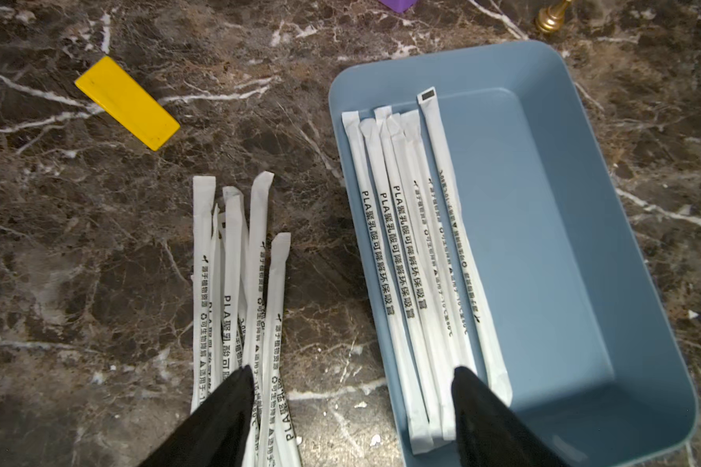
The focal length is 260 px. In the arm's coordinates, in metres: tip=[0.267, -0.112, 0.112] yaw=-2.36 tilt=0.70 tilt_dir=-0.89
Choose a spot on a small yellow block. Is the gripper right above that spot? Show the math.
Small yellow block: at (110, 87)
Going straight down, the gripper lands at: (335, 336)
Gap right in the picture ≈ -0.163 m
Gap up in the picture ≈ 0.164 m
Picture right, in the arm's axes = (cos(yaw), sin(yaw)) = (cos(-2.36), sin(-2.36)) = (-0.710, -0.704)
Picture up, in the arm's axes = (-sin(yaw), cos(yaw)) = (0.704, -0.710)
Move = gap right × picture right + gap up × picture up = -0.163 × (-0.710, -0.704) + 0.164 × (0.704, -0.710) = (0.231, -0.002) m
Goal = tip + move = (0.267, -0.112) + (0.231, -0.002) = (0.498, -0.114) m
Distance to move = √(0.231² + (-0.002)²) = 0.231 m
Lined up (within 0.02 m)? 0.231 ≥ 0.02, so no
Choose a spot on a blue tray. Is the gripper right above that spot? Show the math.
Blue tray: at (603, 390)
Going straight down, the gripper lands at: (335, 336)
Gap right in the picture ≈ 0.199 m
Gap up in the picture ≈ -0.038 m
Picture right, in the arm's axes = (cos(yaw), sin(yaw)) = (cos(-2.36), sin(-2.36)) = (-0.710, -0.704)
Picture up, in the arm's axes = (-sin(yaw), cos(yaw)) = (0.704, -0.710)
Move = gap right × picture right + gap up × picture up = 0.199 × (-0.710, -0.704) + (-0.038) × (0.704, -0.710) = (-0.168, -0.113) m
Goal = tip + move = (0.267, -0.112) + (-0.168, -0.113) = (0.099, -0.225) m
Distance to move = √((-0.168)² + (-0.113)²) = 0.202 m
Lined up (within 0.02 m)? 0.202 ≥ 0.02, so no
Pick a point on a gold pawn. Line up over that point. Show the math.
Gold pawn: at (551, 18)
Going straight down, the gripper lands at: (335, 336)
Gap right in the picture ≈ 0.203 m
Gap up in the picture ≈ 0.265 m
Picture right, in the arm's axes = (cos(yaw), sin(yaw)) = (cos(-2.36), sin(-2.36)) = (-0.710, -0.704)
Picture up, in the arm's axes = (-sin(yaw), cos(yaw)) = (0.704, -0.710)
Move = gap right × picture right + gap up × picture up = 0.203 × (-0.710, -0.704) + 0.265 × (0.704, -0.710) = (0.042, -0.331) m
Goal = tip + move = (0.267, -0.112) + (0.042, -0.331) = (0.309, -0.443) m
Distance to move = √(0.042² + (-0.331)²) = 0.334 m
Already lined up (within 0.02 m)? 0.334 ≥ 0.02, so no
